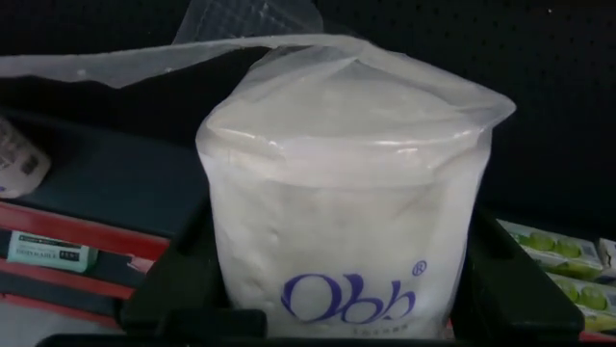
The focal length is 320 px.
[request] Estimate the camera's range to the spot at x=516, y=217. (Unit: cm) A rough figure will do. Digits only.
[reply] 49
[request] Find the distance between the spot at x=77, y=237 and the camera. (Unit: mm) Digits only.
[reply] 413
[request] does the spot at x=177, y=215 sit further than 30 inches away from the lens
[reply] nope
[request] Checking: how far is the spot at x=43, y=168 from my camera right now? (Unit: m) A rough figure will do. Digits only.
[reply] 0.42
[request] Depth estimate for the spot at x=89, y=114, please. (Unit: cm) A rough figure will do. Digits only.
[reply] 48
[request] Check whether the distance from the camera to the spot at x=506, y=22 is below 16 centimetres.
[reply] nope
